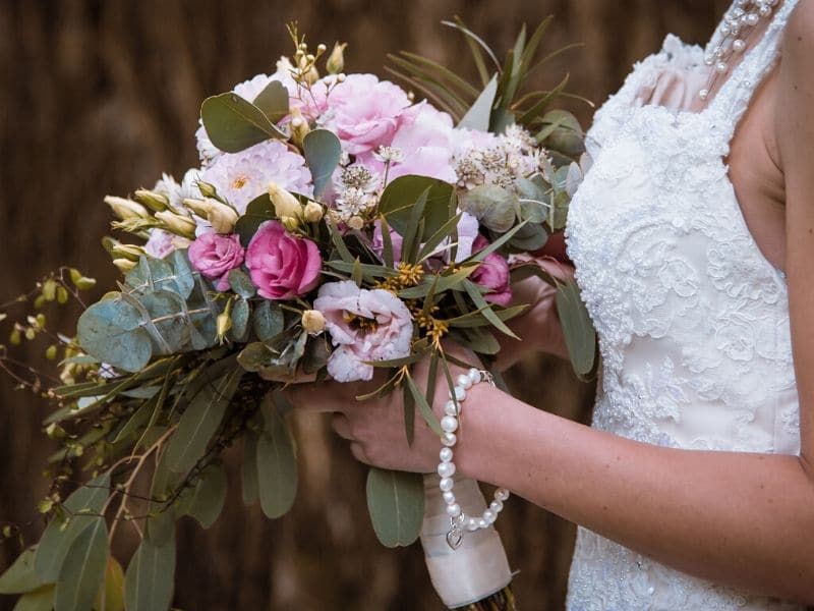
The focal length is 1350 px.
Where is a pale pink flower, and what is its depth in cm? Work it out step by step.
Location: (257, 173)
Edge pixels: (200, 178), (307, 167)
Apparent size = sqrt((307 - 200)**2 + (178 - 167)**2) = 108 px
Physical size ~ 5.3 cm
Distance = focal length * physical size / apparent size = 1350 * 5.3 / 108 = 66.2 cm
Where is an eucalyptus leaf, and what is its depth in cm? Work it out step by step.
Location: (276, 462)
Edge pixels: (270, 395), (279, 516)
Apparent size = sqrt((279 - 270)**2 + (516 - 395)**2) = 121 px
Physical size ~ 6.7 cm
Distance = focal length * physical size / apparent size = 1350 * 6.7 / 121 = 74.8 cm
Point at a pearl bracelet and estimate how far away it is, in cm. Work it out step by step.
Location: (448, 465)
Edge pixels: (458, 376), (460, 545)
Apparent size = sqrt((460 - 458)**2 + (545 - 376)**2) = 169 px
Physical size ~ 8.5 cm
Distance = focal length * physical size / apparent size = 1350 * 8.5 / 169 = 67.9 cm
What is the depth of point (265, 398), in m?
0.743
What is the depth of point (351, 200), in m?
0.657
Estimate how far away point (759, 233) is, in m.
0.635
